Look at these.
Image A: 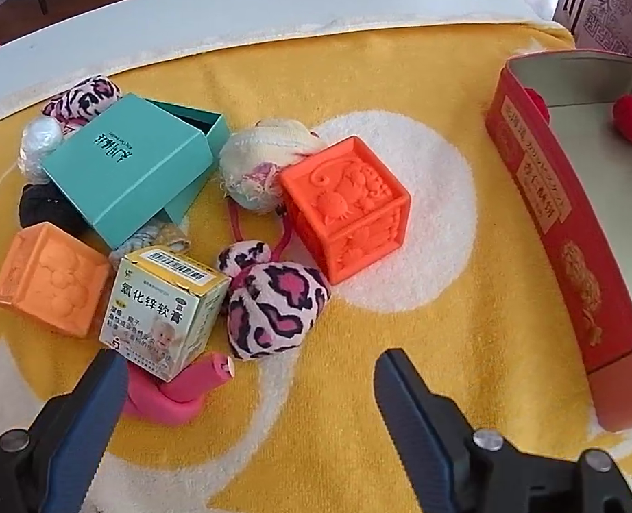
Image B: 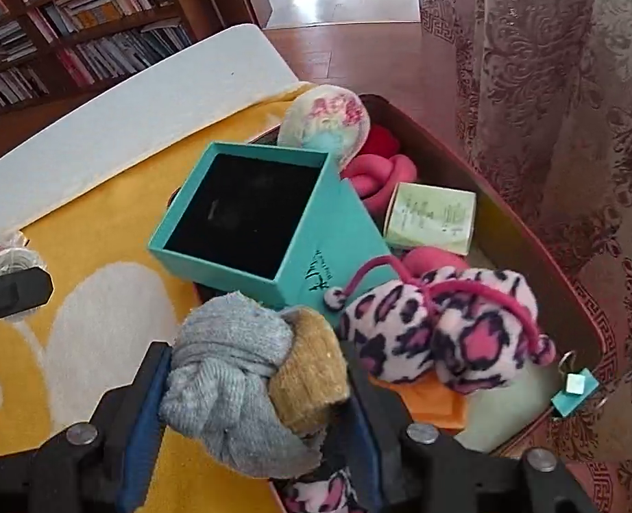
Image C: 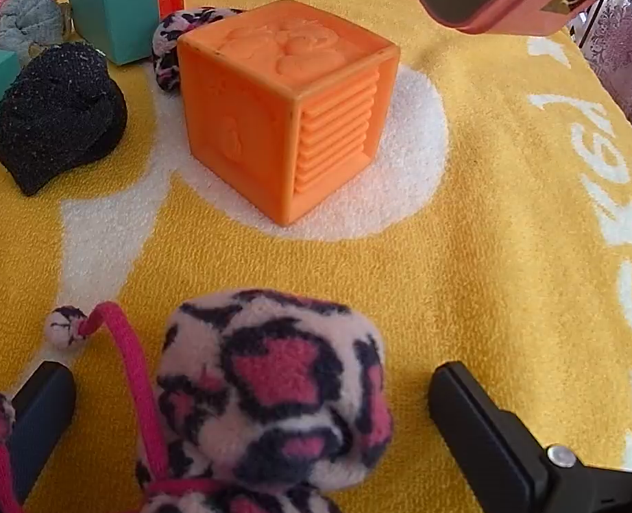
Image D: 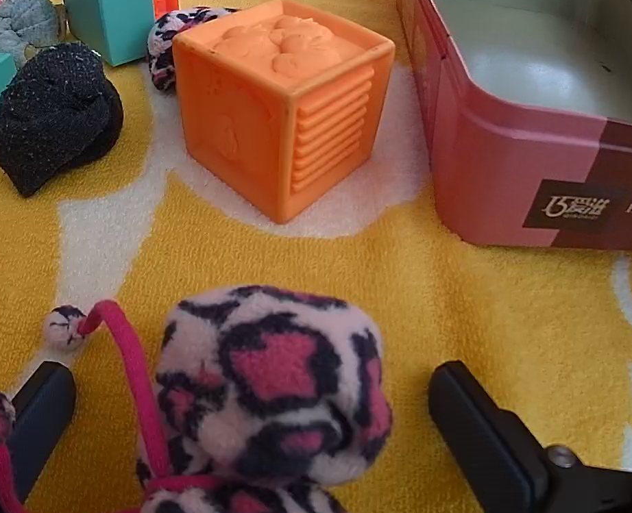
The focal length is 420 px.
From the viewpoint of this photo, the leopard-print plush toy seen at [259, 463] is 6.8 cm away.
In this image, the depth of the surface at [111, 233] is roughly 14.2 cm.
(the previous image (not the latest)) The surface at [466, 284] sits 15.0 cm from the camera.
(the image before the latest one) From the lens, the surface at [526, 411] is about 12.4 cm away.
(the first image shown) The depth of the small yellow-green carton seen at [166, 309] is 18.5 cm.
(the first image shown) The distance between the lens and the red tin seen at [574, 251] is 20.9 cm.
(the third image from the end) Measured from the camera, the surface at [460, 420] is 17.8 cm away.
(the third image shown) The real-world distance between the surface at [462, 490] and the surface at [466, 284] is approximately 7.3 cm.
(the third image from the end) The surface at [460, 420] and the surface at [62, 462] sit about 16.7 cm from each other.
